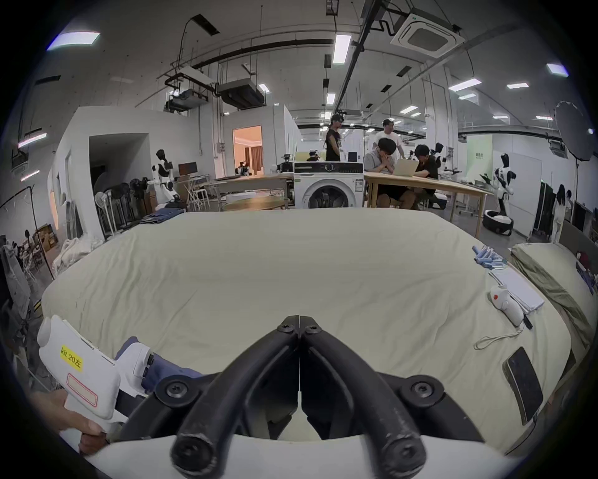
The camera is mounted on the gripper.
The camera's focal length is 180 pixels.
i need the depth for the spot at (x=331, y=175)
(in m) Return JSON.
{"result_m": 1.360}
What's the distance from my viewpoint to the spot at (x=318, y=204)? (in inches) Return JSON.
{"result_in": 59.3}
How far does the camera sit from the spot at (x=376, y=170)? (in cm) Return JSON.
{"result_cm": 193.2}
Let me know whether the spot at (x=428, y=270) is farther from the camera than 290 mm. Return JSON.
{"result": true}
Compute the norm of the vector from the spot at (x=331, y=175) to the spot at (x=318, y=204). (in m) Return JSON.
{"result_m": 0.275}
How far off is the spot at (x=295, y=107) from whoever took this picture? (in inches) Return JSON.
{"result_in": 256.6}
